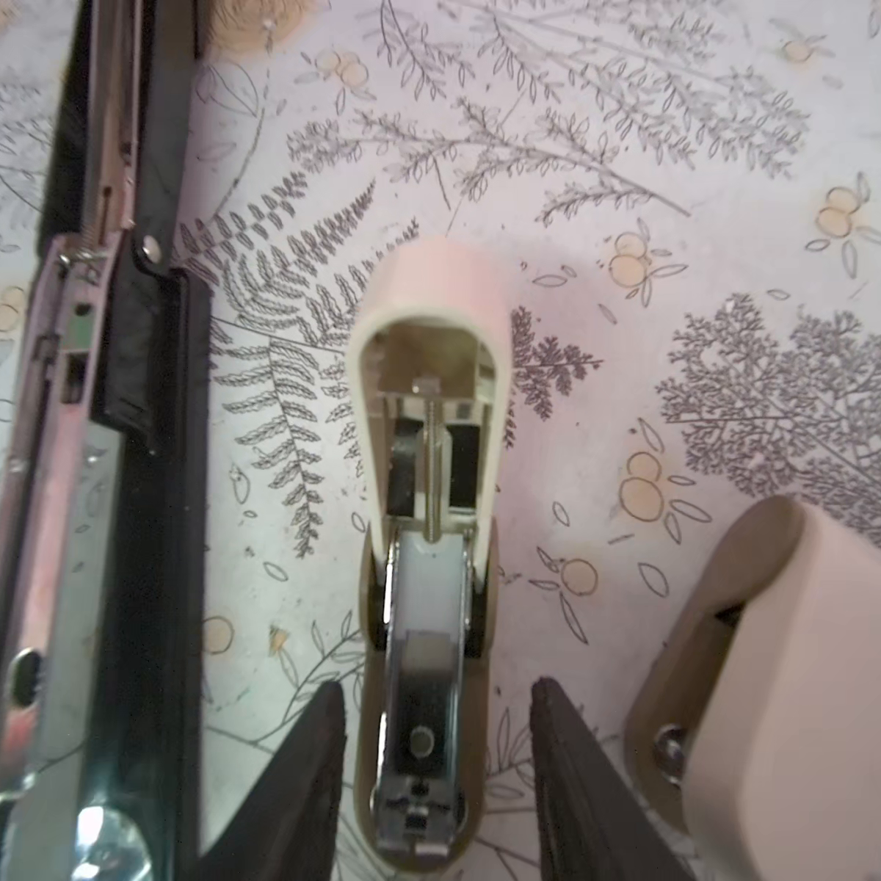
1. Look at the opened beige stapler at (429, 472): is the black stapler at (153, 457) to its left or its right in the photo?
Left
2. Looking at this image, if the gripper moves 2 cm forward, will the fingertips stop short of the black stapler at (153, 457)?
Yes
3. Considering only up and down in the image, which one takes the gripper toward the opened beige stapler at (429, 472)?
Up
